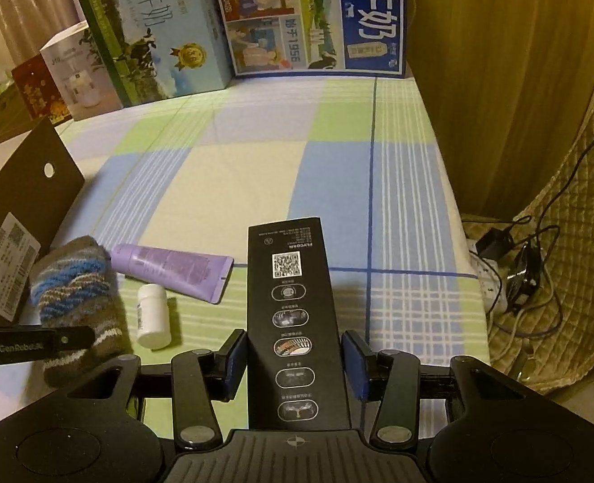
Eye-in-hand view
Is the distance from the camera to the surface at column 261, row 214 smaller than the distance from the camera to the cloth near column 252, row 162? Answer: Yes.
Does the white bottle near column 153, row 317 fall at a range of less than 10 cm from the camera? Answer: No.
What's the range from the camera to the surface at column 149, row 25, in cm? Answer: 40.2 cm.
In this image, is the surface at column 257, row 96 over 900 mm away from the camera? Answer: No.
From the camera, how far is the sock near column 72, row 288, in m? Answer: 0.236 m.
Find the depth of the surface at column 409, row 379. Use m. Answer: 0.077 m.
